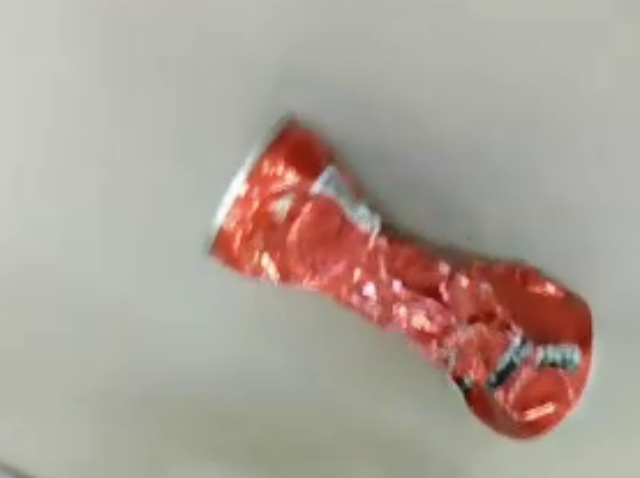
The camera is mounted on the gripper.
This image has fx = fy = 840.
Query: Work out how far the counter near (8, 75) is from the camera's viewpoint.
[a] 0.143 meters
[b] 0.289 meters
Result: b
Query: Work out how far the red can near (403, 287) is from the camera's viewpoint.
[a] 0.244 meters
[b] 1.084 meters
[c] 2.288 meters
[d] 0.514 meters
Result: a
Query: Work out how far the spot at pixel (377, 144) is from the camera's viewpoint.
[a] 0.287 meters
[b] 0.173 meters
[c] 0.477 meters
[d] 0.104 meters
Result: a
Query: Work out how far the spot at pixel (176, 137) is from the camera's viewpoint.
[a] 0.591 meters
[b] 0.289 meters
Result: b
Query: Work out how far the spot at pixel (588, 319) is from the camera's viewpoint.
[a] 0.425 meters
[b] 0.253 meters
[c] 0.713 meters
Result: b
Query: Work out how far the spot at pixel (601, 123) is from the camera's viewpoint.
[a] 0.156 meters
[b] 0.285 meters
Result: b
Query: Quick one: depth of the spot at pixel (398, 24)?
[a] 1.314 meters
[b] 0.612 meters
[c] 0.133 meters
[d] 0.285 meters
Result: d
